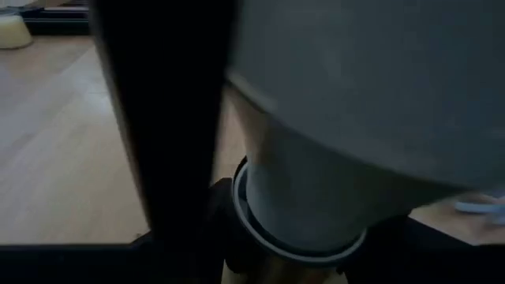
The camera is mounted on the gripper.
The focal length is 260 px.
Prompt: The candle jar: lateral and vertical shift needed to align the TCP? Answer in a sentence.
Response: That's 33 cm to the left and 8 cm up.

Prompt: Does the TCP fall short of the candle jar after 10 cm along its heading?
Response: yes

